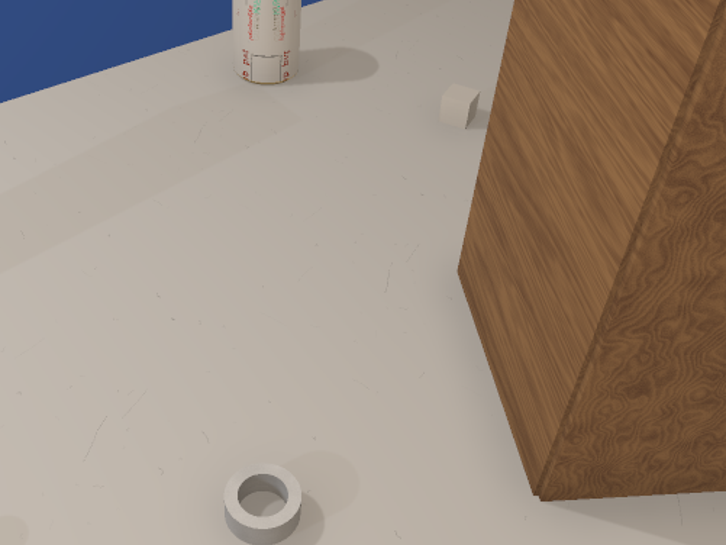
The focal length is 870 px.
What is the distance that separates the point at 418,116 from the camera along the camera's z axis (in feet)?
3.069

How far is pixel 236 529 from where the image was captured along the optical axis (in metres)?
0.530

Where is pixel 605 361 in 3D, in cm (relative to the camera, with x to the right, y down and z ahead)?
(13.4, 5.0, 49.1)

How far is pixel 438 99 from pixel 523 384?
460mm

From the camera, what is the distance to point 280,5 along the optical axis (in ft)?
2.959

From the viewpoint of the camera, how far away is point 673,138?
401 millimetres

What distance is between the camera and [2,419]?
1.922 ft

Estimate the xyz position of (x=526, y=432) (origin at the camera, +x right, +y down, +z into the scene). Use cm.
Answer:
(11.0, 10.8, 59.0)

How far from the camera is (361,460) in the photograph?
0.589 m

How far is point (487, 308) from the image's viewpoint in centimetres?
66.7

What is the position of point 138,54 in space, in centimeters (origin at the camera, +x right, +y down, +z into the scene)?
(-34.5, -33.5, 131.6)

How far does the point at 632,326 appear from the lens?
0.475 m

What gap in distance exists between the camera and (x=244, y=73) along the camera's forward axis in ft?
3.137
